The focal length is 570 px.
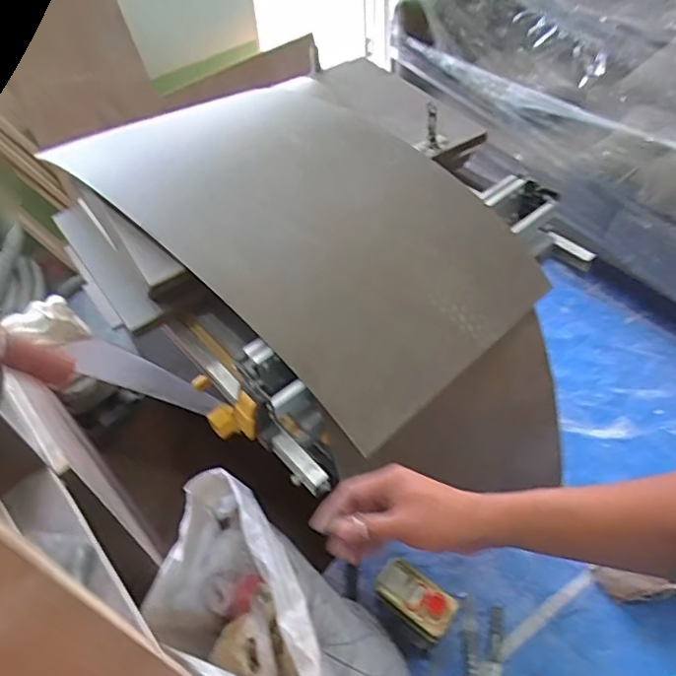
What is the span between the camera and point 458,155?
1056 millimetres

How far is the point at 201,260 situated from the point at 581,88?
1.64 m

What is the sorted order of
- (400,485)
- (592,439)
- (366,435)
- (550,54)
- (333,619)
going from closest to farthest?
(400,485)
(366,435)
(333,619)
(592,439)
(550,54)

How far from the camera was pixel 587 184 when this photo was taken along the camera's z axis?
5.466 ft

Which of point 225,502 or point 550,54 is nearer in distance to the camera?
point 225,502

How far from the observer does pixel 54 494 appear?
0.65 m

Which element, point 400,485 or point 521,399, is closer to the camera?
point 400,485

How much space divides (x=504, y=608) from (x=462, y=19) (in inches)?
71.86

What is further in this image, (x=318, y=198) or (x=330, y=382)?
(x=318, y=198)

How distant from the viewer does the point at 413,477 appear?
1.714ft

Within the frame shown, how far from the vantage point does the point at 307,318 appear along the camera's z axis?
77.9 cm

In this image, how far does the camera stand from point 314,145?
0.93 metres

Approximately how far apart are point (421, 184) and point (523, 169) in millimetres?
1202

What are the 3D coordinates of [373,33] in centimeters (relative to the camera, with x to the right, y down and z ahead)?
(16.7, -141.8, 263.7)

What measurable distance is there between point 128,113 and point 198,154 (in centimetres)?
116.7

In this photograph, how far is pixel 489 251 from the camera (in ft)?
2.94

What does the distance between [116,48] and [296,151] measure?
1292mm

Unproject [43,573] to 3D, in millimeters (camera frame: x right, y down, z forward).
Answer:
(-188, 150, 363)

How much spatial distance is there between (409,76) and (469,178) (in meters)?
0.43

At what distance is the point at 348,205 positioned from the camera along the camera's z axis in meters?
0.86

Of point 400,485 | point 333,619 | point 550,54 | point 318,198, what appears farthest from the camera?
point 550,54

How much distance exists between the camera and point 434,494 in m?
0.50

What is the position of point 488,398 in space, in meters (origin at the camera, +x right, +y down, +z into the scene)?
(0.237, 0.096, 0.895)
